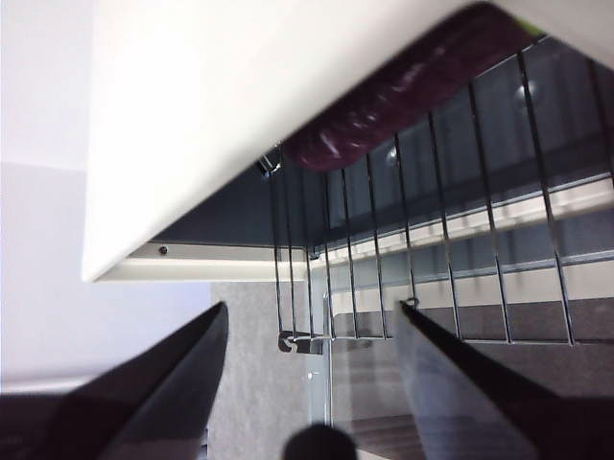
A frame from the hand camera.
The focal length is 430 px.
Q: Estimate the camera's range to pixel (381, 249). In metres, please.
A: 0.308
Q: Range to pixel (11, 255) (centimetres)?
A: 103.7
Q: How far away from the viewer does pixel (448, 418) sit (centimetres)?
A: 9.5
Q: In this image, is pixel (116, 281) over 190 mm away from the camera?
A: yep
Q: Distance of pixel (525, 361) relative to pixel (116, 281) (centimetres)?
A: 24.8
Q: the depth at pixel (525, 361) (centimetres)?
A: 23.5
